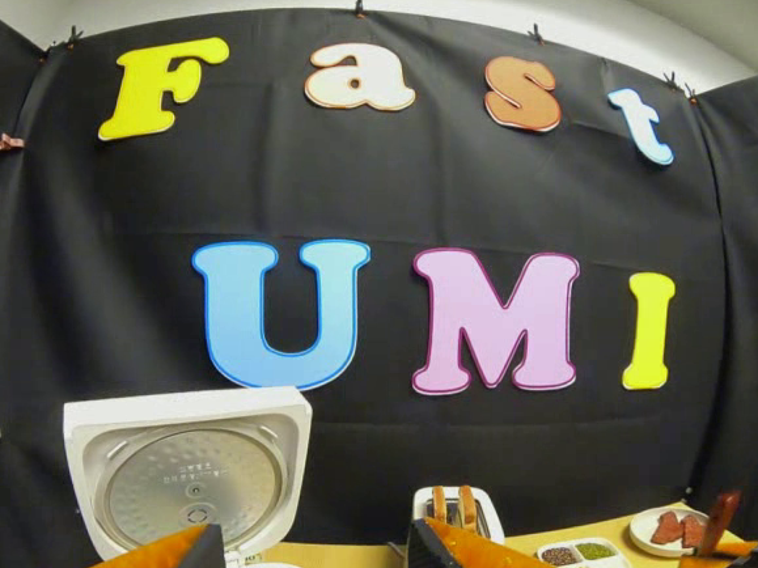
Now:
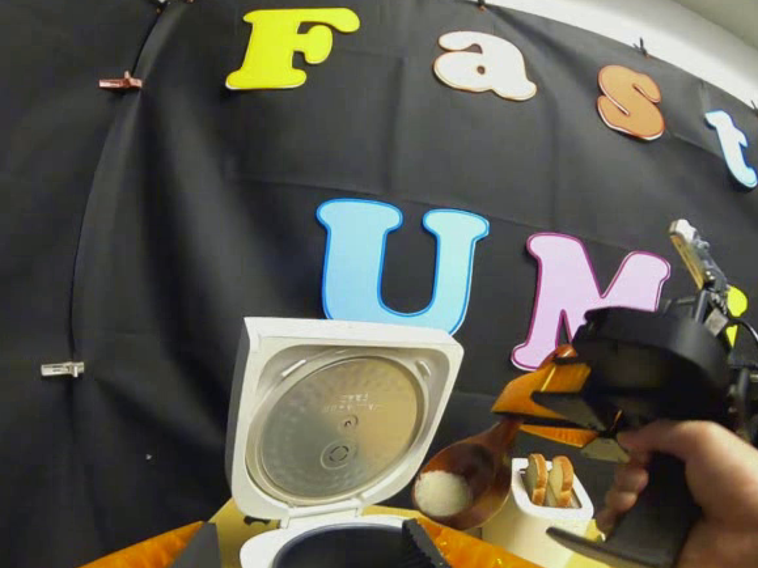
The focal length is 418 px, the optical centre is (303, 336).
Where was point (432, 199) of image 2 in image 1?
[308, 231]
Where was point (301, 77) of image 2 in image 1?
[170, 119]
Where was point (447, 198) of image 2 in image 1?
[324, 227]
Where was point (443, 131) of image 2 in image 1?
[317, 156]
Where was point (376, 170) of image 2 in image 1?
[249, 208]
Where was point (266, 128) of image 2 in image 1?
[139, 178]
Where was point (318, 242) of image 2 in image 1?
[197, 291]
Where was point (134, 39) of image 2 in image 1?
[15, 97]
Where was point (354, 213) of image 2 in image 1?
[228, 257]
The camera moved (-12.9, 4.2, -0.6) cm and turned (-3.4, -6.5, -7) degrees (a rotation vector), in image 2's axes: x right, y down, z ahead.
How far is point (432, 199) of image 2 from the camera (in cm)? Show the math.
Match in image 1: (308, 231)
Lens distortion: too large to triangulate
Depth ≈ 75.0 cm
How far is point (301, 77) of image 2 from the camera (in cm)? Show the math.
Match in image 1: (170, 119)
Lens distortion: too large to triangulate
Depth ≈ 76.3 cm
